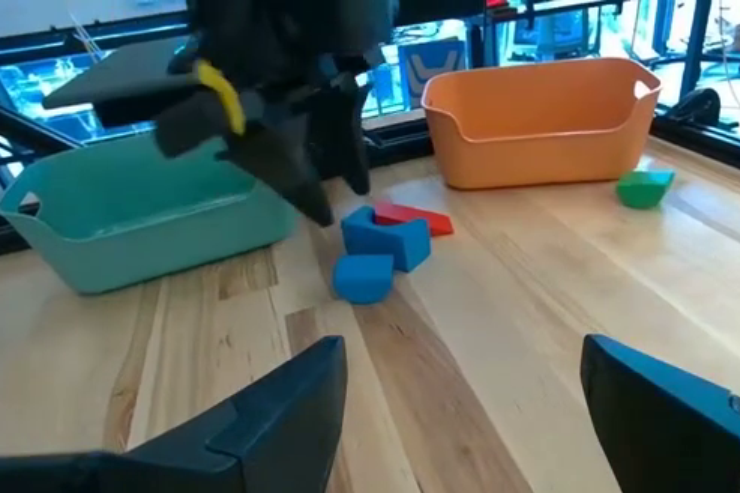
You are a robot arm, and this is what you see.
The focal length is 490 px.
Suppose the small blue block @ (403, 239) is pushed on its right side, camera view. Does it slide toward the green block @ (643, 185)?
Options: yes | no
no
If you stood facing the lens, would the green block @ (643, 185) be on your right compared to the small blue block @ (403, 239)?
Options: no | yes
no
